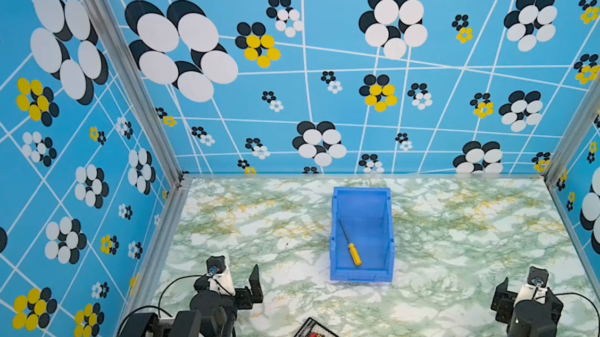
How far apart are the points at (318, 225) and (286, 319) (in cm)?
28.5
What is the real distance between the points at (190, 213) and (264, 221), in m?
0.220
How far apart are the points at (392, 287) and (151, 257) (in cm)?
67.5
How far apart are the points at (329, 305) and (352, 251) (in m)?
0.159
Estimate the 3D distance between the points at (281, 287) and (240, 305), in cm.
15.8
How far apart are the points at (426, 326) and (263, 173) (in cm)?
67.9
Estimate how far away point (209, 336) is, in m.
0.716
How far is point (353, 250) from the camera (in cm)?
103.4
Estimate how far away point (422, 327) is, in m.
0.919
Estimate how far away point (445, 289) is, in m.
0.979
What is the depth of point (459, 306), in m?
0.952
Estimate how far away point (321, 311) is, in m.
0.945
